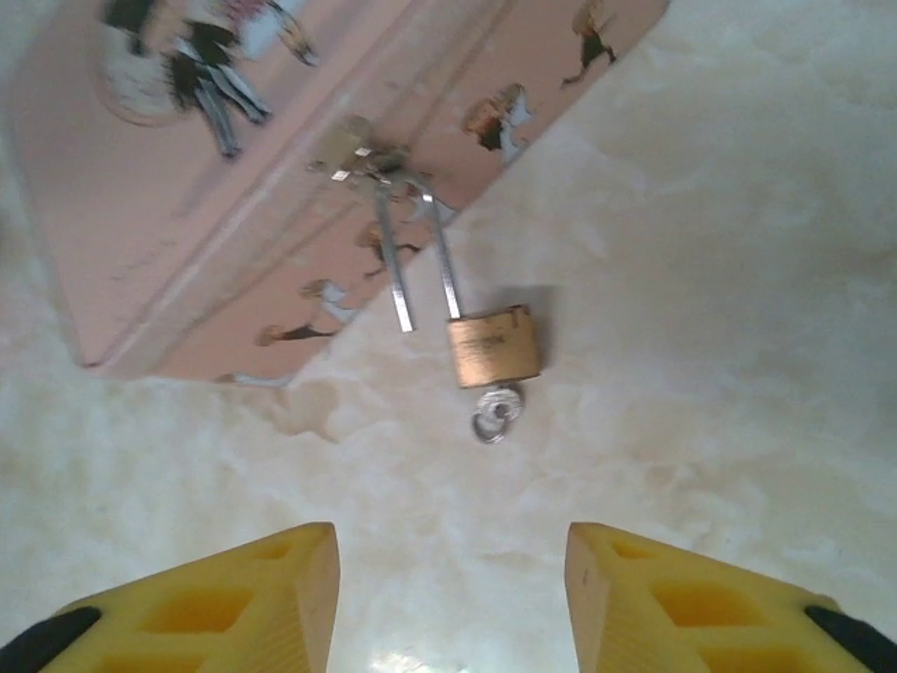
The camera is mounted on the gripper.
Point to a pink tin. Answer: (209, 211)
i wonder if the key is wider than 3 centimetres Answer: no
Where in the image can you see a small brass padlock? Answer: (492, 347)
